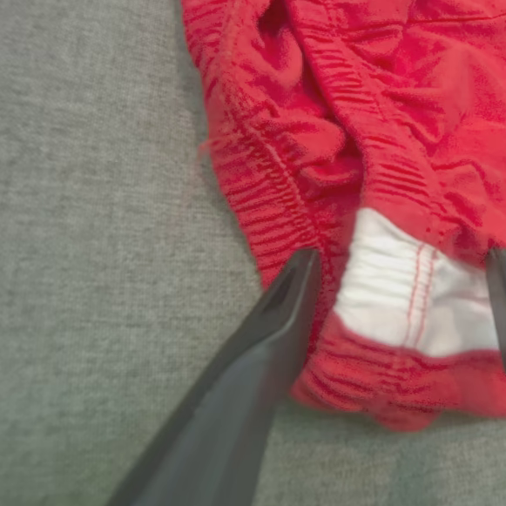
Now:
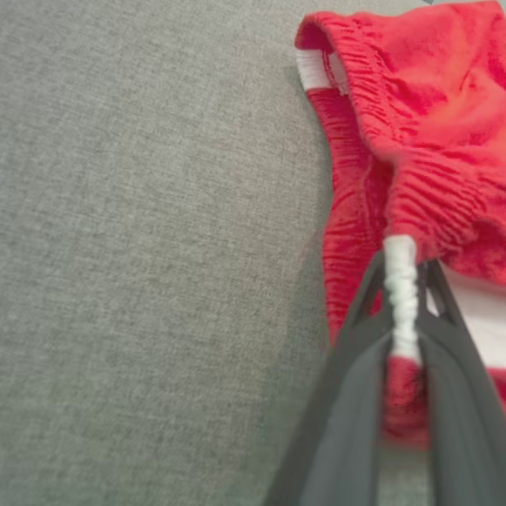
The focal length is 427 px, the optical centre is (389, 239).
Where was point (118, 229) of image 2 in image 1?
out of view
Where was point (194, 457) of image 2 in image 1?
out of view
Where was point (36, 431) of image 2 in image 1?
out of view
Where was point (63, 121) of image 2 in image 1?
out of view
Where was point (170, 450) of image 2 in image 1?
out of view
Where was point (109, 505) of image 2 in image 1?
out of view
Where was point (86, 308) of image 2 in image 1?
out of view
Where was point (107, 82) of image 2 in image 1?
out of view
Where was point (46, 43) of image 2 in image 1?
out of view
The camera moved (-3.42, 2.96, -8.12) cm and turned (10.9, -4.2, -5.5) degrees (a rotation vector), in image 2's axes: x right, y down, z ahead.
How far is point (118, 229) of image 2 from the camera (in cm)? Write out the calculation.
Same point in image 1: out of view, so can't triangulate
Estimated depth: about 13.1 cm
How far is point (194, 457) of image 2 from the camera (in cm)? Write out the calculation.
Same point in image 1: out of view, so can't triangulate
Estimated depth: about 11.5 cm
